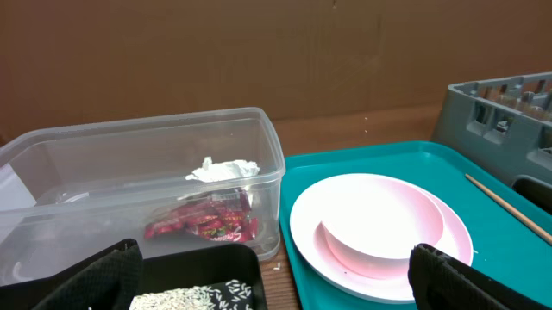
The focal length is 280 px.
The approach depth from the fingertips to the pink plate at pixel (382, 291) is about 10 cm.
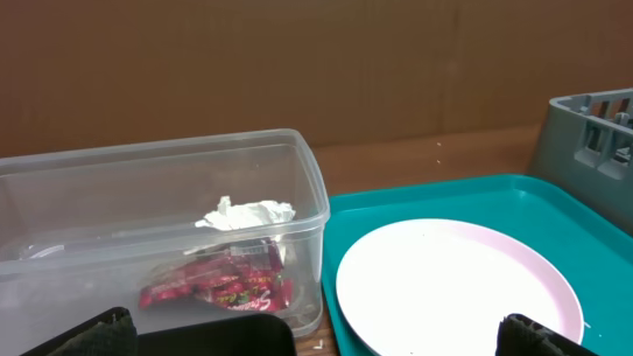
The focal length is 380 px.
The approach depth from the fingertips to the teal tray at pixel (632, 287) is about 19 cm.
